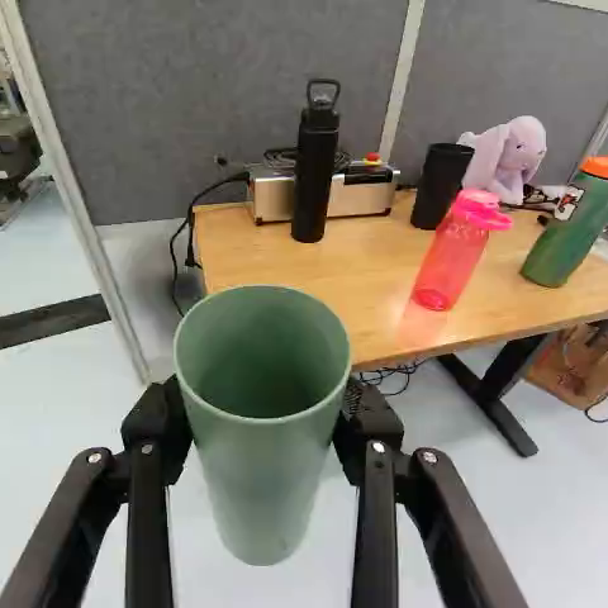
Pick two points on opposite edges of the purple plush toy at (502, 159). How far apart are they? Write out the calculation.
Physical size ≈ 18.7 cm
Edges: (502, 124), (502, 203)
Size in pixels = 203 − 124 = 79 px
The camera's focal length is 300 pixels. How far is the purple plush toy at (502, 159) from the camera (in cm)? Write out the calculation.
Distance = focal length × physical size / size in pixels = 300 × 18.7 / 79 = 71.0 cm
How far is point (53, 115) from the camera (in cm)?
64.8
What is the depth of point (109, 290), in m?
0.918
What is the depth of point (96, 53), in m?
0.612
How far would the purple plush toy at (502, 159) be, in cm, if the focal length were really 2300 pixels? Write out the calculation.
Distance = focal length × physical size / size in pixels = 2300 × 18.7 / 79 = 544.4 cm
